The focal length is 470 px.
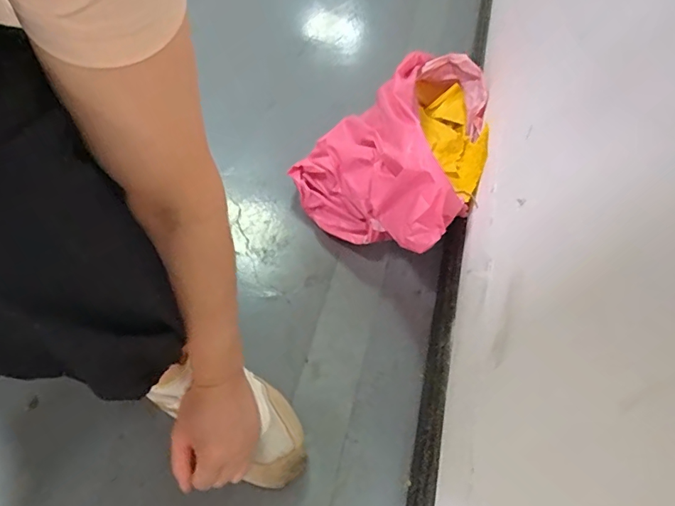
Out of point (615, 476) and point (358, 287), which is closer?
point (615, 476)

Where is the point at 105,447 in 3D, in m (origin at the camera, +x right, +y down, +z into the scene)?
(-0.269, 0.225, 0.541)

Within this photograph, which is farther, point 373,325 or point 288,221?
point 288,221

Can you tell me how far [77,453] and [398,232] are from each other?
460mm

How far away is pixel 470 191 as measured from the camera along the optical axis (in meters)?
0.660

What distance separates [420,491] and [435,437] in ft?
0.185

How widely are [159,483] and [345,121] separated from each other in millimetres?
603

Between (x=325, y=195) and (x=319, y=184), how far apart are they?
22 millimetres

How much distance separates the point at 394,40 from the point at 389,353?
1447 millimetres

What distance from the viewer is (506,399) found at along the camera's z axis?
0.360m

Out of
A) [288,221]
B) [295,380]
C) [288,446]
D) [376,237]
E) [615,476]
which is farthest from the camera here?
[288,221]

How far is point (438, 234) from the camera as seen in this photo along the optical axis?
0.577 metres

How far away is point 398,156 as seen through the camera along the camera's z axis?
1.903 feet

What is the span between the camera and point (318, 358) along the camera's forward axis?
622mm

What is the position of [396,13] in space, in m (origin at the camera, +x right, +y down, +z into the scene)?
(0.213, -0.869, 1.697)

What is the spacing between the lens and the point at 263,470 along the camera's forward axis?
511mm

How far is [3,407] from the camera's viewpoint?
0.553 metres

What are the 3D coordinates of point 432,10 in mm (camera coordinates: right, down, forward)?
(308, -787, 1515)

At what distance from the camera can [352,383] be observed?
1.972ft

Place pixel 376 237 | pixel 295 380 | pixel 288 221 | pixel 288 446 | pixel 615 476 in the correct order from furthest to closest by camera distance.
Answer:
1. pixel 288 221
2. pixel 376 237
3. pixel 295 380
4. pixel 288 446
5. pixel 615 476

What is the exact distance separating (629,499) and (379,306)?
1.383 feet

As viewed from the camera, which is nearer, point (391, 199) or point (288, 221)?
point (391, 199)

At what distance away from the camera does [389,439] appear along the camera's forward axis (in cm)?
55.6
